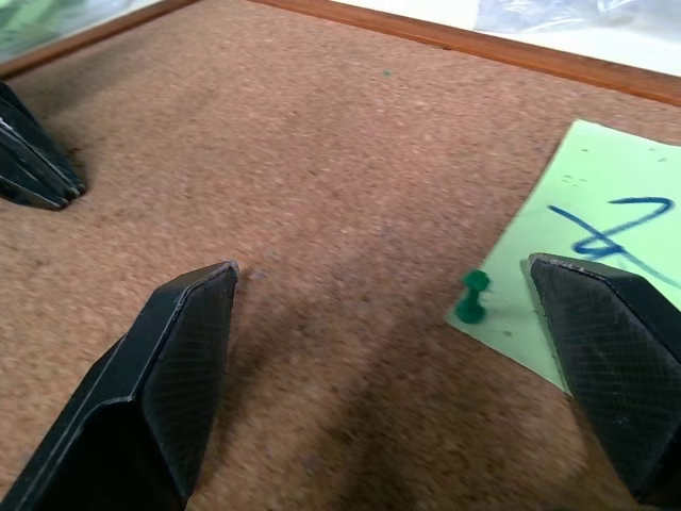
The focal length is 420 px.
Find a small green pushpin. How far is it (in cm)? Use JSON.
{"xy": [469, 297], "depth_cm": 10.3}
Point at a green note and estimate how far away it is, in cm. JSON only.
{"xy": [596, 245], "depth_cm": 11.2}
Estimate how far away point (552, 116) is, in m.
0.155
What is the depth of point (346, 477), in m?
0.081
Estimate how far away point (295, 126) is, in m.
0.166
